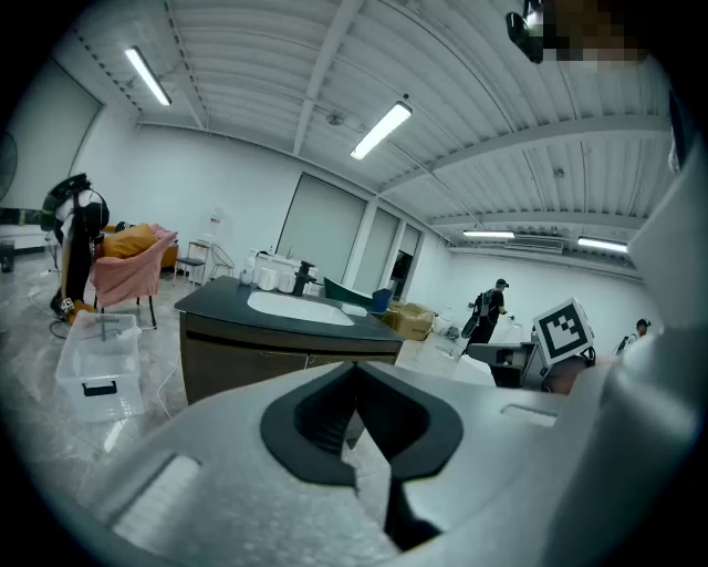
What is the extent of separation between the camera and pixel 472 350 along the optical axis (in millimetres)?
225

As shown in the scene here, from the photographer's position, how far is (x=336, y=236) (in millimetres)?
3617

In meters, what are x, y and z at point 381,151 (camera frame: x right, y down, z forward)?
(0.441, -2.157, 2.306)

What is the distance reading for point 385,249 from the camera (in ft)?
13.85

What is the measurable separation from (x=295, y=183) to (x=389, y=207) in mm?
2274

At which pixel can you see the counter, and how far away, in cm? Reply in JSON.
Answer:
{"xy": [239, 305], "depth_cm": 48.9}

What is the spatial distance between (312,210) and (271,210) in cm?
83.5

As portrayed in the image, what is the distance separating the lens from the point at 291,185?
9.430ft

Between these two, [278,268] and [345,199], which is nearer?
[278,268]

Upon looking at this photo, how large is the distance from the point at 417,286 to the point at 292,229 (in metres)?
3.60

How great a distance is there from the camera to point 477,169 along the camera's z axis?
74.18 inches

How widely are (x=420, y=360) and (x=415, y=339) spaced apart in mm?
879

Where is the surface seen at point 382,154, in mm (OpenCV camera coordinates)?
(470, -2150, 2378)

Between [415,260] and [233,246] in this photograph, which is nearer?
[233,246]

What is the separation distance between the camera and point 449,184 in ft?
8.23

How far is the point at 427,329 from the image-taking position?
3.22 meters

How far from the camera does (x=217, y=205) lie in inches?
91.75

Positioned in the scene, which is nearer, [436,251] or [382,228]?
[382,228]
